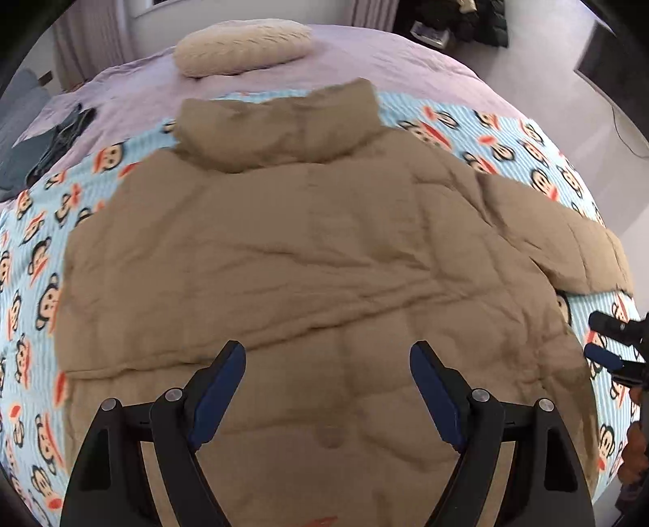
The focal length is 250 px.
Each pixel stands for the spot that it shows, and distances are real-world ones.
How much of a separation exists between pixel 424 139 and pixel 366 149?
0.458 feet

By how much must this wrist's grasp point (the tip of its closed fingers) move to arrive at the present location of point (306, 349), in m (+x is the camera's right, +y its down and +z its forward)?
(-0.014, 0.014, 0.031)

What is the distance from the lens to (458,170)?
0.828 ft

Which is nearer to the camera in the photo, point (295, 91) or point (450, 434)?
point (450, 434)

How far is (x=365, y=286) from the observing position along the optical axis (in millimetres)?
188

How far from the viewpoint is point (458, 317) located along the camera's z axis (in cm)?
17.7

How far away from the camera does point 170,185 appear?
7.83 inches

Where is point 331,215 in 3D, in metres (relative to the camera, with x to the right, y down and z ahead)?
(0.004, -0.048, 0.194)

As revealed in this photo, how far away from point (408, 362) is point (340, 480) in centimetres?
9.3

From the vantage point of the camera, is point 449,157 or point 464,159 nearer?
point 449,157

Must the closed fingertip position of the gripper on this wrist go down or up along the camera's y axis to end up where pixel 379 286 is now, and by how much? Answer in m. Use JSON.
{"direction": "up", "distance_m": 0.027}

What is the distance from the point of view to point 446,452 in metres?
0.123

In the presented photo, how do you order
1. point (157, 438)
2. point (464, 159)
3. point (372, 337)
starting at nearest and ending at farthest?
point (157, 438), point (372, 337), point (464, 159)

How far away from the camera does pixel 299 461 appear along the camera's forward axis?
0.401 ft

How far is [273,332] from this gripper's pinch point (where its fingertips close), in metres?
0.050

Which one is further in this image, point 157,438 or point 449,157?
point 449,157

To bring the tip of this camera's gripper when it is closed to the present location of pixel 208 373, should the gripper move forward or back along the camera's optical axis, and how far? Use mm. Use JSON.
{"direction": "back", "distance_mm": 49}

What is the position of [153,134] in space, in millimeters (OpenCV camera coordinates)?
(-268, -220, 272)

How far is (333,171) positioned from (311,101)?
103mm

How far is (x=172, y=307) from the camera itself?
16.0cm

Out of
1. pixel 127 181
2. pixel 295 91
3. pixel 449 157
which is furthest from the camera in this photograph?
pixel 295 91

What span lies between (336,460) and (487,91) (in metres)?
0.895

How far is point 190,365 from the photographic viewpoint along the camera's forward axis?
151 millimetres

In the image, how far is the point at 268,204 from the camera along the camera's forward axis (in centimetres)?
18.7

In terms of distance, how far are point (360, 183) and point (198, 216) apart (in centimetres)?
14.4

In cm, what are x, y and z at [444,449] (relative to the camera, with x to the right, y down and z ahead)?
(7.9, 11.6, 12.4)

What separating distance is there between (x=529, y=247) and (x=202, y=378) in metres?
0.308
